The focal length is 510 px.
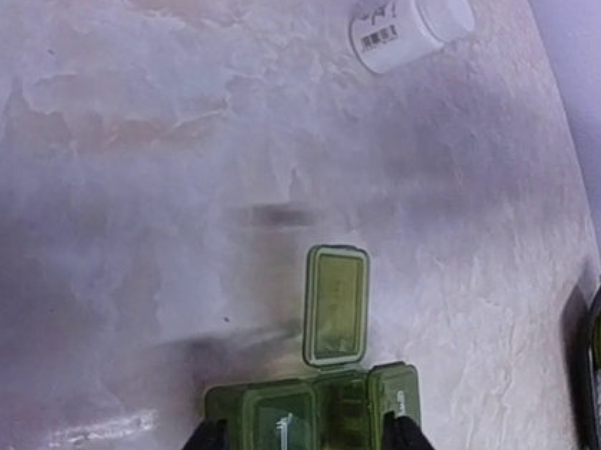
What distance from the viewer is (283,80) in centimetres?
20.6

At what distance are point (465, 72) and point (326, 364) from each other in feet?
0.90

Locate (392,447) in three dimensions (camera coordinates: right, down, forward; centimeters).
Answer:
(1.6, 4.0, 8.4)

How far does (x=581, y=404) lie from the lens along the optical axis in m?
0.42

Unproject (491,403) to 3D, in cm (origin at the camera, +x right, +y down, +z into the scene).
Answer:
(11.7, 11.1, 28.6)

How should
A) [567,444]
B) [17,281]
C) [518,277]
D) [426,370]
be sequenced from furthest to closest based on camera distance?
1. [567,444]
2. [518,277]
3. [426,370]
4. [17,281]

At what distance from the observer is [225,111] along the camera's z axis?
0.592 feet

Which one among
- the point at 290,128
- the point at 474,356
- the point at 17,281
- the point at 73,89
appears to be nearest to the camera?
the point at 17,281

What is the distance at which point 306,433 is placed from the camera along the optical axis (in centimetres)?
14.5

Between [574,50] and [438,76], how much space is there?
46.8 centimetres

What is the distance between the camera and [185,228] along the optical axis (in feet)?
0.52

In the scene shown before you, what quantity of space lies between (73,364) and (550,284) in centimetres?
39.3

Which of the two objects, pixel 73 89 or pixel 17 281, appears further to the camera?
pixel 73 89

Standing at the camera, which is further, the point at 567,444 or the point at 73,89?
the point at 567,444

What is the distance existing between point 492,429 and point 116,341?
0.795 ft

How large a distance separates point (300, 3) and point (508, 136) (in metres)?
0.24

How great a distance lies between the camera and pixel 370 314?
8.54 inches

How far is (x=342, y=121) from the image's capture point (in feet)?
0.75

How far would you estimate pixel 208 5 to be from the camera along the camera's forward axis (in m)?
0.18

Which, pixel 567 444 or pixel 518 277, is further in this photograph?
pixel 567 444

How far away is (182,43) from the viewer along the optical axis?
0.17 m

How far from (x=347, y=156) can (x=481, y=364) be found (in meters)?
0.15

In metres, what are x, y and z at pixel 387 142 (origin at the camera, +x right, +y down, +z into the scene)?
(0.045, -0.042, 0.255)
